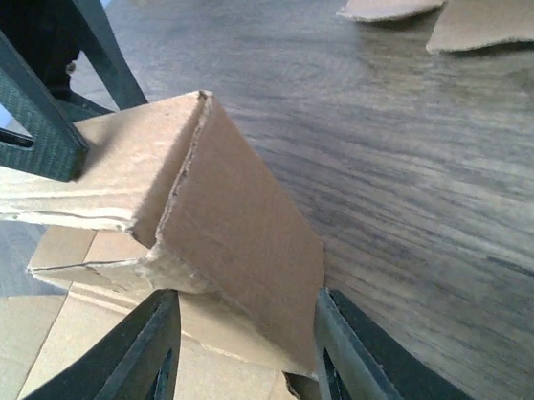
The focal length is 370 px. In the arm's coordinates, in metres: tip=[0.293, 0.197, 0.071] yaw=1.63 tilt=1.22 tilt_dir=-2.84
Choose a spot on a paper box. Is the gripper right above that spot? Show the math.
Paper box: pixel (181, 210)
Where the gripper would land: (336, 365)
Gap right in the picture ≈ -0.002 m
Gap up in the picture ≈ 0.017 m
Picture right, in the arm's axes = (cos(yaw), sin(yaw)) = (cos(1.63), sin(1.63)) = (-0.059, 0.998)
Picture up, in the arm's axes = (-sin(yaw), cos(yaw)) = (-0.998, -0.059)
Move = gap right · picture right + gap up · picture up = -0.002 · (-0.059, 0.998) + 0.017 · (-0.998, -0.059) = (-0.017, -0.003) m
New position = tip + move = (0.293, 0.197) + (-0.017, -0.003) = (0.276, 0.194) m
Length of the move = √((-0.017)² + (-0.003)²) = 0.017 m
Lined up (within 0.02 m)? 0.017 < 0.02, so yes
